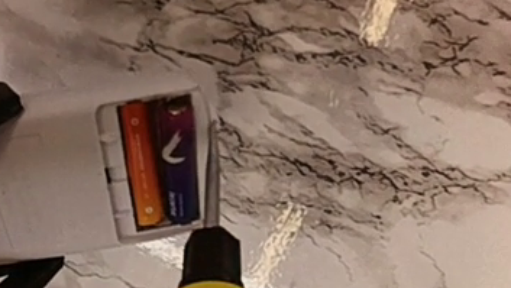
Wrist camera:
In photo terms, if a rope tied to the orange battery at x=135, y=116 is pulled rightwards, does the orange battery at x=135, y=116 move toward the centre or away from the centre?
toward the centre
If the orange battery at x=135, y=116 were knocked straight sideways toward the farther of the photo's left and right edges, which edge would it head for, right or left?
right
